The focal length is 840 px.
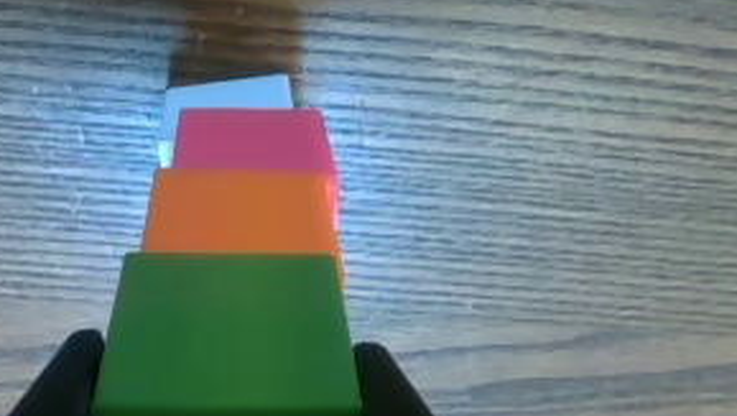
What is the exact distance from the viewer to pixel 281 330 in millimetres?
90

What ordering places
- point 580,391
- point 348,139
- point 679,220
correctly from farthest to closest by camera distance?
point 580,391 → point 679,220 → point 348,139

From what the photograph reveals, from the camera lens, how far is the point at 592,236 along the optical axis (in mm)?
203

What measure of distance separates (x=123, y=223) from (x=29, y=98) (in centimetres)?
3.5

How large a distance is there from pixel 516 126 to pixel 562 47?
0.062ft

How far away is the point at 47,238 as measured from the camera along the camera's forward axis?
0.18 m

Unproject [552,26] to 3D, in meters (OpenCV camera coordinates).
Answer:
(0.037, -0.037, 0.176)

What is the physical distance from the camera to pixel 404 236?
0.20 metres

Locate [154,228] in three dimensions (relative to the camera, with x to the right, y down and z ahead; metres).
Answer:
(-0.028, 0.003, 0.108)

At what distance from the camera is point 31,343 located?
0.20 metres

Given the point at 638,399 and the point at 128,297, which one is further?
the point at 638,399

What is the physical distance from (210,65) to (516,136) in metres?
0.07

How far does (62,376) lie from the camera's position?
8.5cm

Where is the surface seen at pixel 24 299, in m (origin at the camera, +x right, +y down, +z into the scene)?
(-0.081, 0.022, 0.188)

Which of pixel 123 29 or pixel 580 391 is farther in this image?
pixel 580 391

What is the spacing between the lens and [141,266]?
95mm

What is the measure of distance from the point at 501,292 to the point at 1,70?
4.89 inches

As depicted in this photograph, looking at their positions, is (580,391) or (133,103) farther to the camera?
(580,391)

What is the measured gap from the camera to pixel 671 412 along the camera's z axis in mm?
233

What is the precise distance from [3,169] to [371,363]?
0.11 metres

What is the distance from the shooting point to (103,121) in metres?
0.17

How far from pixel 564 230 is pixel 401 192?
39mm

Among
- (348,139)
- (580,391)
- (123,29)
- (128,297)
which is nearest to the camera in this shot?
(128,297)
